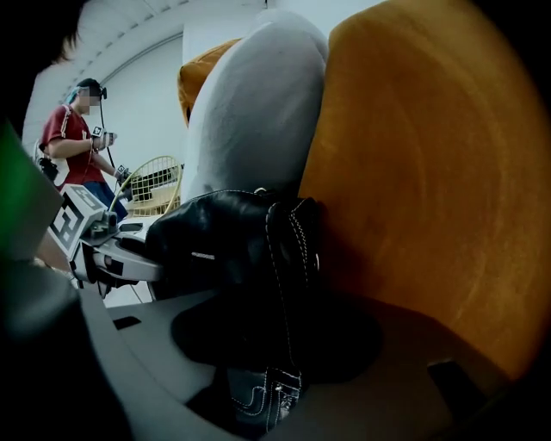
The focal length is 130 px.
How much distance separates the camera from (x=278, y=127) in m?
0.141

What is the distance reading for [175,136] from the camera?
121.3 cm

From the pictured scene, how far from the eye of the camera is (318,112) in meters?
0.143

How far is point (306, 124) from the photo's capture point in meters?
0.148

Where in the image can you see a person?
(77, 141)

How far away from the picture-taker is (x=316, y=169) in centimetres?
13.9

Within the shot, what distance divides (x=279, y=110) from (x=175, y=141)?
192.7 centimetres

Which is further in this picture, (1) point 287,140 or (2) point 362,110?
(1) point 287,140

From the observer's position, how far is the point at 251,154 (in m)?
0.160

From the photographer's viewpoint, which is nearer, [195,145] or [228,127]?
[228,127]

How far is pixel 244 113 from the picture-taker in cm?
12.3

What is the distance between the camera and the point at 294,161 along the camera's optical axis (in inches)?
7.01

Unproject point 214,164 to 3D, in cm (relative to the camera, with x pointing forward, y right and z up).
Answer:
(17.1, -9.1, 8.2)

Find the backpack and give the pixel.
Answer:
(219, 242)

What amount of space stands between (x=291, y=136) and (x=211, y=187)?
0.483 ft

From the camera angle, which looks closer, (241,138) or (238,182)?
(241,138)

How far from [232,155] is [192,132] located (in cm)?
8.3

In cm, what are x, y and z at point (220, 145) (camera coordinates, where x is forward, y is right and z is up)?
(15.0, -7.4, 9.9)

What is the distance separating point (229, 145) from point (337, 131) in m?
0.129
